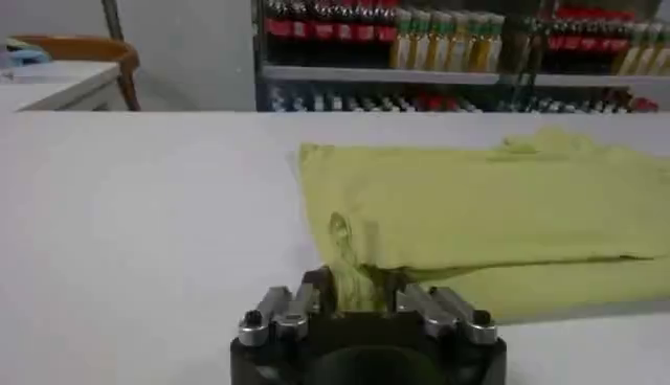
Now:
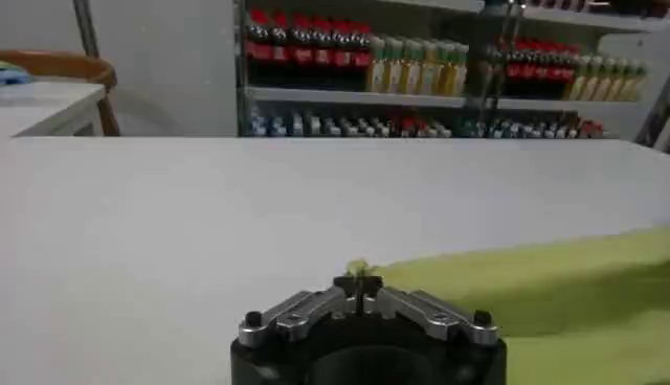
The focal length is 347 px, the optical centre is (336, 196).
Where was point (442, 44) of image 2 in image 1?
[474, 15]
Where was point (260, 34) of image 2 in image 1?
[278, 8]
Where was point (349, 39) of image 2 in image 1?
[372, 12]
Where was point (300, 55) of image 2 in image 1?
[321, 31]
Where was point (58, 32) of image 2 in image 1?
[84, 17]
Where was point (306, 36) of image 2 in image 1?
[327, 10]
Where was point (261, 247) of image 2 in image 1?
[253, 225]
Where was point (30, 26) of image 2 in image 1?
[59, 11]
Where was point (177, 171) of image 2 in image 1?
[176, 144]
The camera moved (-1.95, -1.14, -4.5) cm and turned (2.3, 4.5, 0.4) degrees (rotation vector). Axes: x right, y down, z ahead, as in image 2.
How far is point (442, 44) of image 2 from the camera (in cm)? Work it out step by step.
In image 1: (474, 15)
Lens distortion: small
Without the rotation = (474, 15) rotated by (-2.3, -4.5, -0.4) degrees = (440, 36)
Parallax in y = 36 − 44 = -8 px, too small to triangulate
Depth ≈ 136.2 cm
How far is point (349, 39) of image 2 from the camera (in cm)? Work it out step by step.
In image 1: (372, 12)
Lens distortion: small
Without the rotation = (372, 12) rotated by (-2.3, -4.5, -0.4) degrees = (343, 30)
Parallax in y = 30 − 39 = -9 px, too small to triangulate
Depth ≈ 124.5 cm
